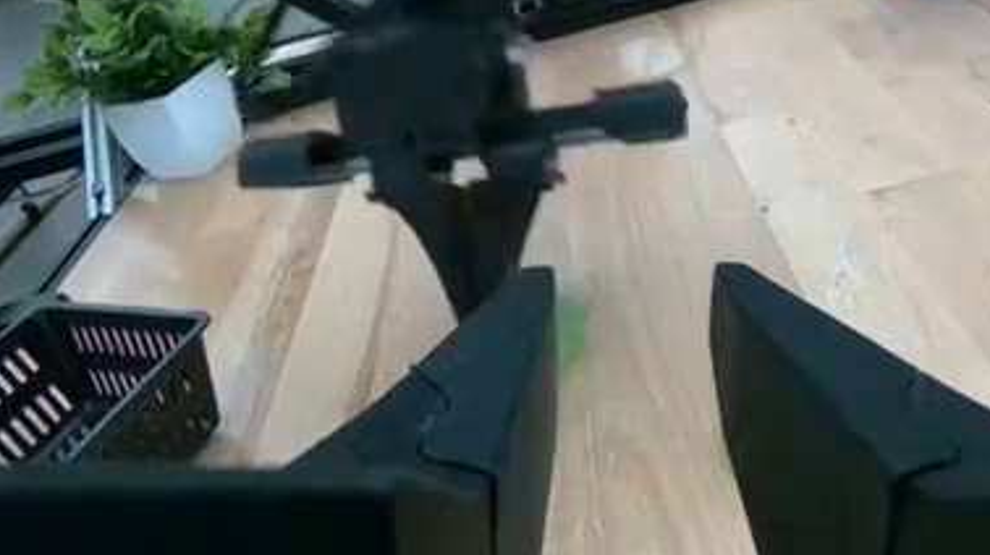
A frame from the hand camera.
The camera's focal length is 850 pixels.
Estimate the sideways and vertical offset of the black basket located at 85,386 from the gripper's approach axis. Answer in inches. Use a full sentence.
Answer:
In the gripper's frame, pointing the fingers straight at the black basket located at 85,386 calls for a shift of 9 inches to the left and 7 inches down.
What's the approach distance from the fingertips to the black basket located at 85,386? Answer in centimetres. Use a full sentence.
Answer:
The black basket located at 85,386 lies ahead of the gripper tips, along the gripper axis, by 23 centimetres.
